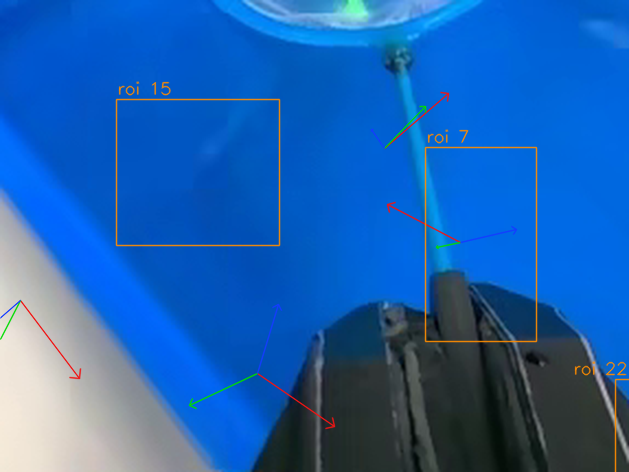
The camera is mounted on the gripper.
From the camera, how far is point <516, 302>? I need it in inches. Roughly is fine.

~3 inches.

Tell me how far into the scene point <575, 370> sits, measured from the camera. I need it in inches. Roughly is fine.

~3 inches.

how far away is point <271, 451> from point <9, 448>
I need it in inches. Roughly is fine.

~7 inches.

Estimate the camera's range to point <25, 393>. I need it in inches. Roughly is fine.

~9 inches.

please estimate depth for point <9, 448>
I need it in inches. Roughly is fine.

~9 inches.

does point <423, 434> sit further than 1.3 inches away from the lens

Yep.

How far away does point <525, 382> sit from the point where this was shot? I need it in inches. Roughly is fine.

~3 inches.

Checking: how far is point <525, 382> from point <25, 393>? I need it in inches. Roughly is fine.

~7 inches.

